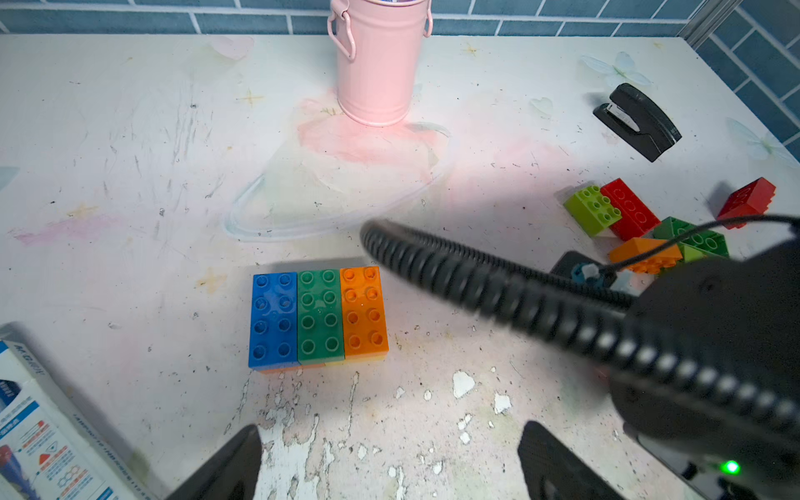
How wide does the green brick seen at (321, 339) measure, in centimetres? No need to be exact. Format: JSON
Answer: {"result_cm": 3}
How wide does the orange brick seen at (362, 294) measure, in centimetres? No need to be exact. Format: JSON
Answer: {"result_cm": 3}
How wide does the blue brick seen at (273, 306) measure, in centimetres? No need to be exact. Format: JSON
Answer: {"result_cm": 3}
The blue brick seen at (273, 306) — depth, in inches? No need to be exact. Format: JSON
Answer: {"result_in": 8}
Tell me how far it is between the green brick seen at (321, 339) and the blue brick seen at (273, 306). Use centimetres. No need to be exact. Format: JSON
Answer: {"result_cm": 4}
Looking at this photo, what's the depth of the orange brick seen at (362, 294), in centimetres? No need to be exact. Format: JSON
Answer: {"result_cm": 22}
